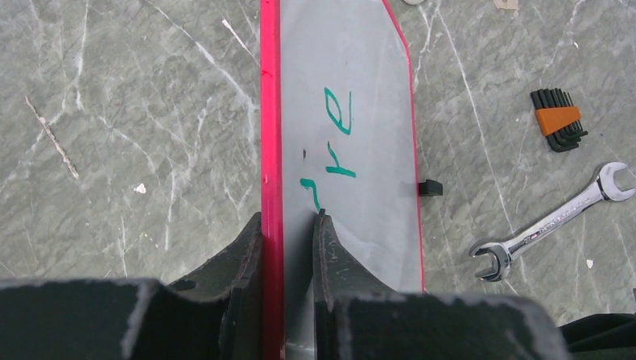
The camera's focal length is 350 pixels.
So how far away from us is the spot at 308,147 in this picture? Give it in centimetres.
14.2 cm
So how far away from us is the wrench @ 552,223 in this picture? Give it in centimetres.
39.5 cm
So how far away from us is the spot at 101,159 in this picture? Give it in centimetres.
35.7 cm
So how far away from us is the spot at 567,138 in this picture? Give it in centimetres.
40.7 cm
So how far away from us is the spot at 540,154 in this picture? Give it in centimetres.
41.0 cm
